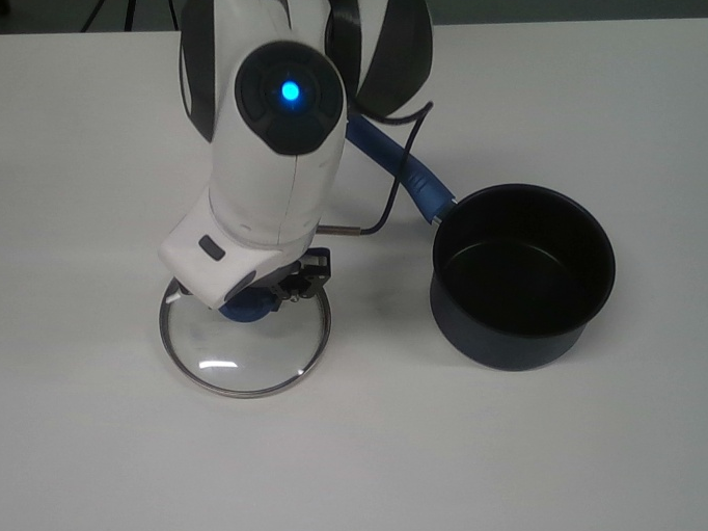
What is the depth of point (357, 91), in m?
0.66
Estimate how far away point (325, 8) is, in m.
0.63
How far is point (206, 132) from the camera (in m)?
0.65
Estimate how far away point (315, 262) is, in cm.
81.8
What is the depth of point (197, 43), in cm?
61.9
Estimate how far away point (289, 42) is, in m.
0.58
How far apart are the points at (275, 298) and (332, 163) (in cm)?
29.5
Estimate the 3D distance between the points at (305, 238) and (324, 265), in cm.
12.2
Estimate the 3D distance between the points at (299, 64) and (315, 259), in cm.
26.2
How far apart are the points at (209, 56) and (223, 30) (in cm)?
1.9
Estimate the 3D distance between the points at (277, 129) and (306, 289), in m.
0.29
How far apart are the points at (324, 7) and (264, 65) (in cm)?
9.1
